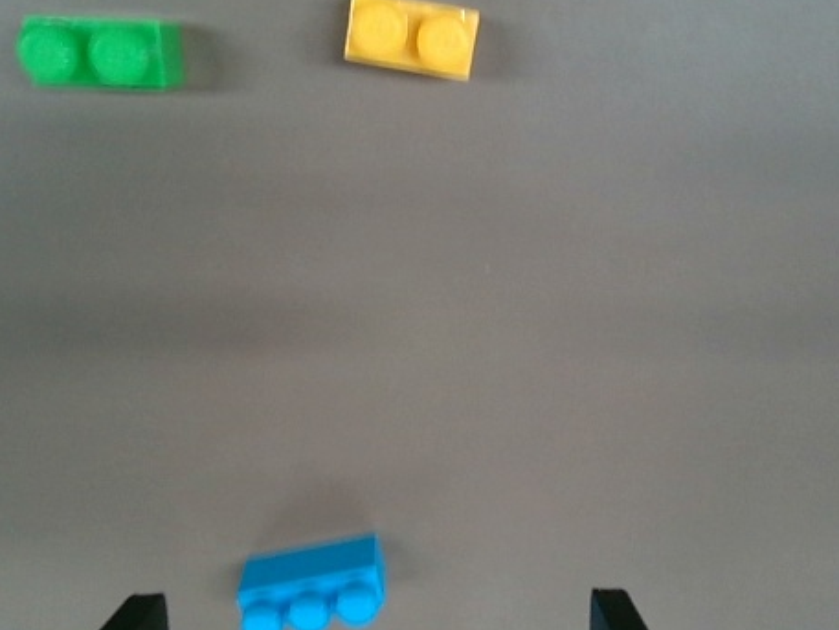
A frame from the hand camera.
[request] do the fingertips overshoot the blue three-stud brick seen at [305, 585] when the gripper goes 10 cm forward? Format: JSON
[reply] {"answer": false}
[request] As the image shows it, is the green two-stud brick seen at [65, 52] left or right of the blue three-stud brick seen at [305, 585]? Format: JSON
[reply] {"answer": "left"}
[request] Horizontally in the photo, is the path from the yellow block seen at [395, 32] to the green two-stud brick seen at [65, 52] to the right or to the left? Format: JSON
[reply] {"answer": "left"}
[request] Looking at the green two-stud brick seen at [65, 52], would the blue three-stud brick seen at [305, 585] have to come closer to the camera or go farther from it to end up there? Format: JSON
[reply] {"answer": "closer"}
[request] do the fingertips overshoot the yellow block seen at [395, 32] when the gripper goes 30 cm forward? Format: JSON
[reply] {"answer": true}
[request] Starting from the green two-stud brick seen at [65, 52], which way in the image do you go to reach the blue three-stud brick seen at [305, 585]: up or down? Format: JSON
[reply] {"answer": "down"}
